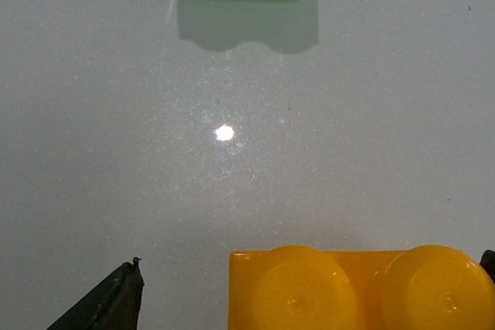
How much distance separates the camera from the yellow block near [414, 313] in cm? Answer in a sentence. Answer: The image puts the yellow block at a depth of 8.4 centimeters.
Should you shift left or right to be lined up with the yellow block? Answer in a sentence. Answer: To reach the yellow block, the hand has to go right.
